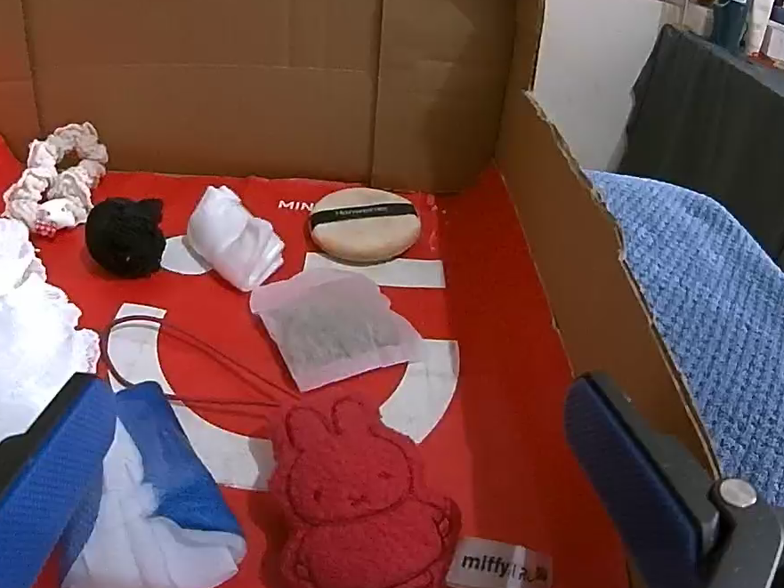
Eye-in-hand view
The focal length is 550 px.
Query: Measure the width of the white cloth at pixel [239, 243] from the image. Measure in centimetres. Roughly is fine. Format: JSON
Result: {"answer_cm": 3}
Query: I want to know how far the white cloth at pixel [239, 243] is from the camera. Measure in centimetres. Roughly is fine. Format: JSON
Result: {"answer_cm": 23}
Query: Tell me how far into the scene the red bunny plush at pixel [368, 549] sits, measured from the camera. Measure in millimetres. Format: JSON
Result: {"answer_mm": 111}
